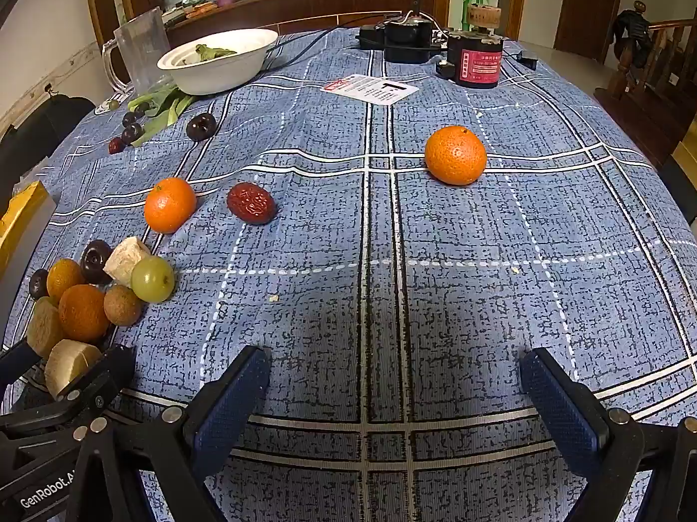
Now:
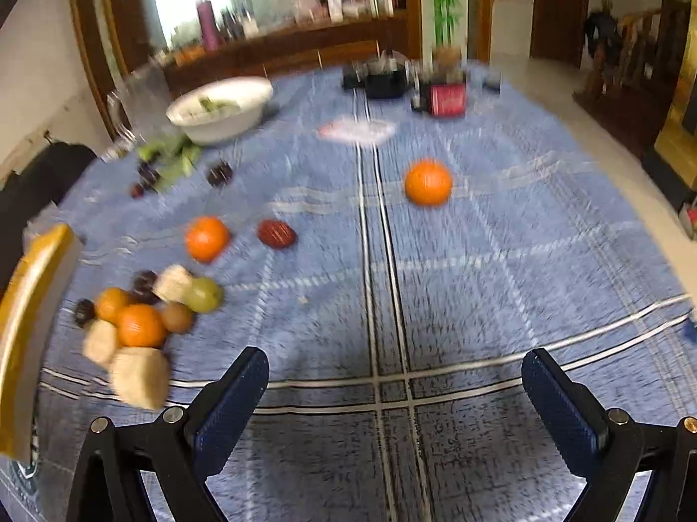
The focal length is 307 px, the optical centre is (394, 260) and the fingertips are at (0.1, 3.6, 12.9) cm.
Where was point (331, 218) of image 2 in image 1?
[325, 190]
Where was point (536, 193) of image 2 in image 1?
[584, 187]
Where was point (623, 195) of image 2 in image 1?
[676, 205]
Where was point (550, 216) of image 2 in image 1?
[602, 218]
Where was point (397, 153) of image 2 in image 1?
[416, 118]
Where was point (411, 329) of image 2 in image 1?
[419, 358]
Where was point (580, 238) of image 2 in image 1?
[636, 251]
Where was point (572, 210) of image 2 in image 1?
[627, 214]
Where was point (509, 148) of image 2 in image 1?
[550, 127]
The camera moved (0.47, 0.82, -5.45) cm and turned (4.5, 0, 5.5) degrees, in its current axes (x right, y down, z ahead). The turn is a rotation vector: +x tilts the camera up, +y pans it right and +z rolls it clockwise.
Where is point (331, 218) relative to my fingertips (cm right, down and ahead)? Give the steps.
In image 1: (325, 190)
Lens distortion: too large to triangulate
Depth by eye ≈ 22.9 cm
Right of the camera = (x - centre x) * depth / focal length = (331 - 394) * 22.9 / 307 = -4.7 cm
Down from the camera = (y - centre y) * depth / focal length = (218 - 260) * 22.9 / 307 = -3.1 cm
Offset = (right, down, depth) - fingertips = (-4.7, -3.1, 22.9) - (0.1, 3.6, 12.9) = (-4.8, -6.7, 10.0) cm
Between the fingers? no
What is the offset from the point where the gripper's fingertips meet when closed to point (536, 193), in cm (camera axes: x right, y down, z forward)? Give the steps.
In image 1: (584, 187)
Lens distortion: too large to triangulate
Depth by eye ≈ 22.6 cm
Right of the camera ≈ 11.5 cm
Down from the camera ≈ -5.4 cm
Offset = (right, down, depth) - fingertips = (11.5, -5.4, 22.6) - (0.1, 3.6, 12.9) = (11.4, -9.0, 9.7) cm
Between the fingers? no
